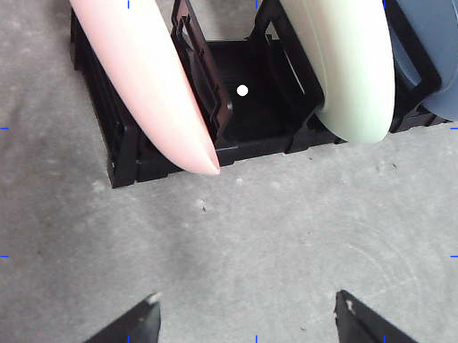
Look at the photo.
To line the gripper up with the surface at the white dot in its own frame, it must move 4.1 cm up.
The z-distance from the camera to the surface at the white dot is 37.4 cm.
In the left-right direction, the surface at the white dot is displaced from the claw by 0.7 cm left.
